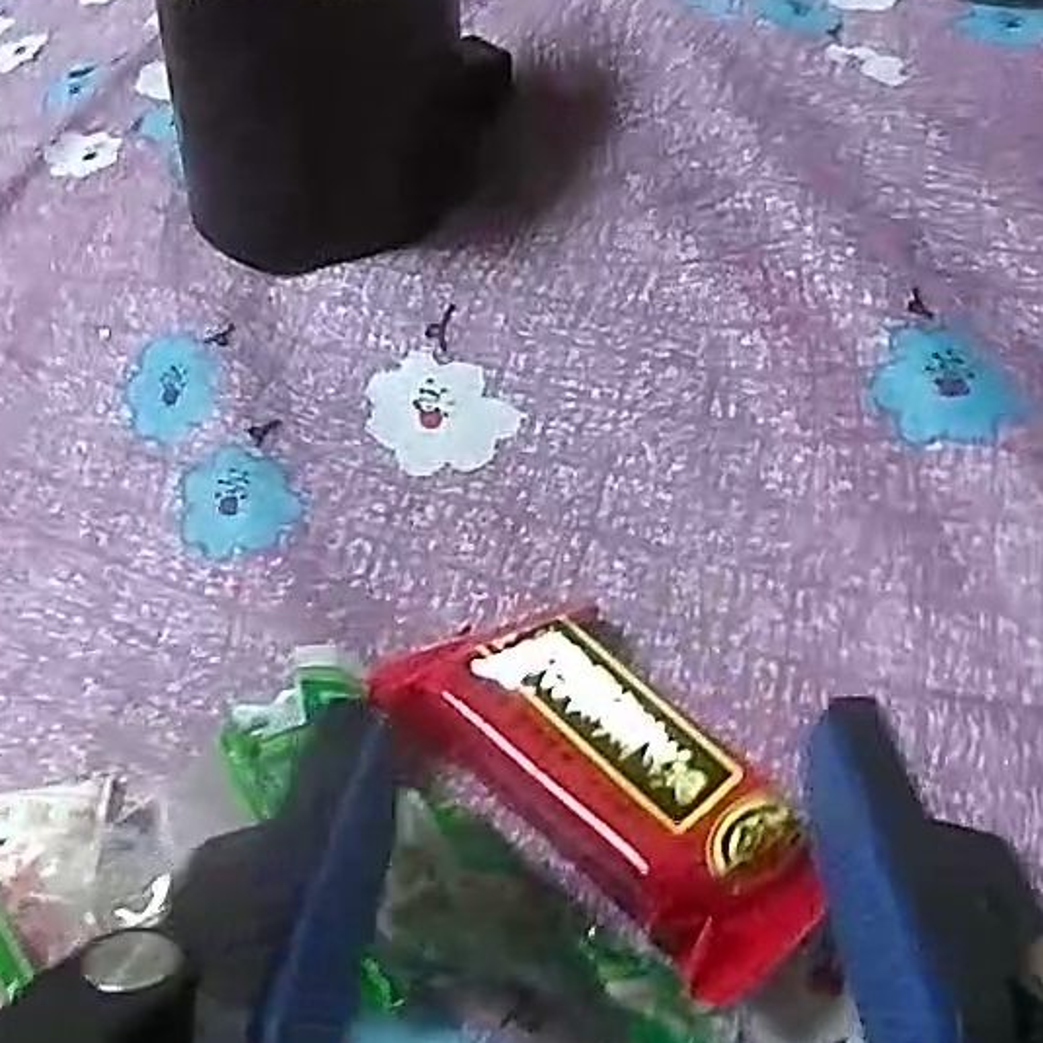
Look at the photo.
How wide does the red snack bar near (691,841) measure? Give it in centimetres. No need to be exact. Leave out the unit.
2
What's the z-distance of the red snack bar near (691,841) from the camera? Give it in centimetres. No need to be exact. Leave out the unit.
12
